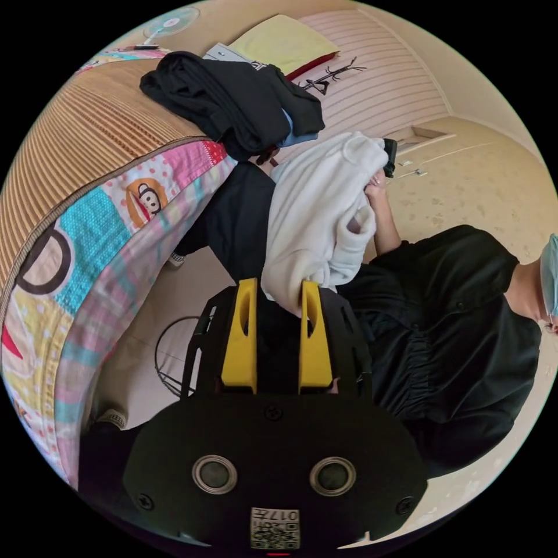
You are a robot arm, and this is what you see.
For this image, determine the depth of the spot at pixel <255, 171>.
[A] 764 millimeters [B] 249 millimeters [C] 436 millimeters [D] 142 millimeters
C
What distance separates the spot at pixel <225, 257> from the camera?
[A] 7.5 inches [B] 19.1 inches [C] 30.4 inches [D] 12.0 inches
B
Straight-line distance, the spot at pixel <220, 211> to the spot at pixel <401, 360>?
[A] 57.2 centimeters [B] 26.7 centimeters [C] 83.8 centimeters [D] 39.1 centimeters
A
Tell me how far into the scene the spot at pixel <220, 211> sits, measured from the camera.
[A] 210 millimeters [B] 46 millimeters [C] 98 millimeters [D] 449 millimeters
D
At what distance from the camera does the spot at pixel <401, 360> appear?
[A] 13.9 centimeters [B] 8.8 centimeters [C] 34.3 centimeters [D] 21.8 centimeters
D
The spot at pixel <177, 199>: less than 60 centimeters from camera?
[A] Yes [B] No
A
